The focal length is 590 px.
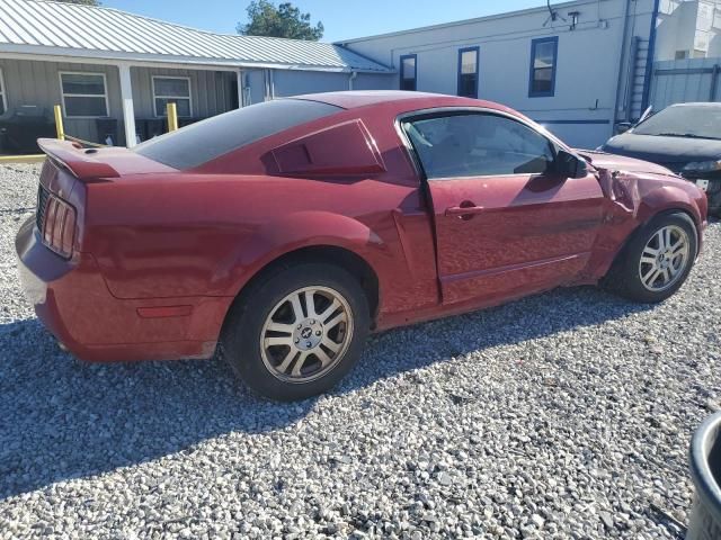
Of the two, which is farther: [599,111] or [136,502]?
[599,111]

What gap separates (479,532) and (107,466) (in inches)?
62.6

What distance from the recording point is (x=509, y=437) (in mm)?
2814

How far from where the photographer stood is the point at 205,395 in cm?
315

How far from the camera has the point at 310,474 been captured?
2535 mm

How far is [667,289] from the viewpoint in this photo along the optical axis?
4.65 metres

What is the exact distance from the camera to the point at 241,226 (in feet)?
9.01

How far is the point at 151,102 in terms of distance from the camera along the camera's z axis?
1845cm

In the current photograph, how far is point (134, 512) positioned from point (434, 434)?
1.36 metres

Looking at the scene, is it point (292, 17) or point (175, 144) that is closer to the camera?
point (175, 144)

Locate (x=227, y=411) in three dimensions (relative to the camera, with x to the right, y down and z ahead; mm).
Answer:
(-684, 725, 3004)

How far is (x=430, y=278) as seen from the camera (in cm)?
341

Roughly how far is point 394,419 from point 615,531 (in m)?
1.11

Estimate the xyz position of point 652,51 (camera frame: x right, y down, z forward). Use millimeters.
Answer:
(7134, -5347, 14305)

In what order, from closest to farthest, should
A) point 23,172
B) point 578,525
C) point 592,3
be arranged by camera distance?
point 578,525
point 23,172
point 592,3

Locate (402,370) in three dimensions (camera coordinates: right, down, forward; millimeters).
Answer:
(251, 600, 3486)

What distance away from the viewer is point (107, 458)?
8.54 feet

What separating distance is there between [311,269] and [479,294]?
4.09 feet

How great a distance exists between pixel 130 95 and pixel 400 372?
1367 centimetres

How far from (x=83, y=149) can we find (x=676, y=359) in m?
3.85

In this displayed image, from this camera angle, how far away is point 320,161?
3074 millimetres

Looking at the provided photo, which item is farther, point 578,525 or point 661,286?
point 661,286

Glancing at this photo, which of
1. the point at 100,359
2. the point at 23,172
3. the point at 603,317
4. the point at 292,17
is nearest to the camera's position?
the point at 100,359
